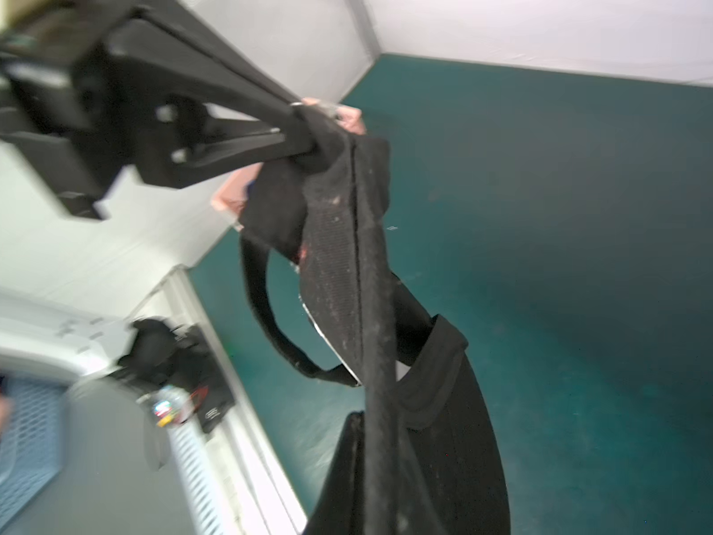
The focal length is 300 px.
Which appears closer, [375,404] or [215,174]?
[375,404]

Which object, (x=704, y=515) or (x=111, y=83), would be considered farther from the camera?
(x=704, y=515)

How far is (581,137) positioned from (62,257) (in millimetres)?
951

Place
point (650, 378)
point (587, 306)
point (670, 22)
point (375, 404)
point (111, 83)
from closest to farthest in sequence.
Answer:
point (375, 404), point (111, 83), point (650, 378), point (587, 306), point (670, 22)

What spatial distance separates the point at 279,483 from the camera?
15.76 inches

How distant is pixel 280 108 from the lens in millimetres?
139

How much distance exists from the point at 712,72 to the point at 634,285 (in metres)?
0.32

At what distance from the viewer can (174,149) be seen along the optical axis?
0.14 meters

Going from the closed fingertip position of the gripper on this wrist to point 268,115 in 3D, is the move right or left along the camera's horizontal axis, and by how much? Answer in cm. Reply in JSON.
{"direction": "left", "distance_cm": 4.5}

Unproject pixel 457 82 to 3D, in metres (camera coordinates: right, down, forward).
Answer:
(0.214, -0.363, 0.615)

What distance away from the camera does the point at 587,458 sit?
0.28 metres

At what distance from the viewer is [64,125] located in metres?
0.11

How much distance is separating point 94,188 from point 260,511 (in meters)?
0.42

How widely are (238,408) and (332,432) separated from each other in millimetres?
175

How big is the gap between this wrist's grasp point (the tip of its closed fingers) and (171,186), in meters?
0.14

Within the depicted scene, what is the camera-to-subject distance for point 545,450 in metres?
0.29

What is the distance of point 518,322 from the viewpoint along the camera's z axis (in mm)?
356

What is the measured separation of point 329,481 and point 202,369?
53.1 centimetres

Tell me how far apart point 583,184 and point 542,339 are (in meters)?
0.21

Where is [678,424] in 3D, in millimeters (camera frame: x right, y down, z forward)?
(288, 131, 259)

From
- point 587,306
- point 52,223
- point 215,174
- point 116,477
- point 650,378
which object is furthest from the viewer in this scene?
point 52,223

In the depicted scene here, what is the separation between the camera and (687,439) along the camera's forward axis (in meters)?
0.25

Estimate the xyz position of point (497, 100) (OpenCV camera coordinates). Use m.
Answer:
(0.263, -0.290, 0.540)

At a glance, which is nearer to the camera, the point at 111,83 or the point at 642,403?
the point at 111,83

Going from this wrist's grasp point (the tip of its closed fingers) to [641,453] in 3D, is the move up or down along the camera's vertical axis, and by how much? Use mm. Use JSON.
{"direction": "down", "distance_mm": 108}

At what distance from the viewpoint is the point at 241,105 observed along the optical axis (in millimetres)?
130

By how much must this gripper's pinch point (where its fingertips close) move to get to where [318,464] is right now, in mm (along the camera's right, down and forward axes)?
(-51, 184, 293)
